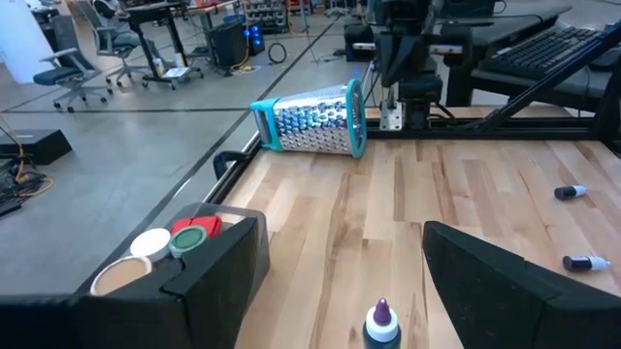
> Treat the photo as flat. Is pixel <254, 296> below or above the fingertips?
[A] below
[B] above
[A] below
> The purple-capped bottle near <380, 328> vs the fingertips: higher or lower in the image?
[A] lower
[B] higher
[A] lower
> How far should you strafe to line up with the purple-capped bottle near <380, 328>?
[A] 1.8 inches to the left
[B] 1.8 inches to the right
[B] 1.8 inches to the right
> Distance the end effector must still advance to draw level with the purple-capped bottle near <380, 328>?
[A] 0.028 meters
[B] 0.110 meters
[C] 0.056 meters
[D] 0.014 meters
[B] 0.110 meters
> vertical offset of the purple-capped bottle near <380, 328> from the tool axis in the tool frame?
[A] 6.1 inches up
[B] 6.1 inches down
[B] 6.1 inches down
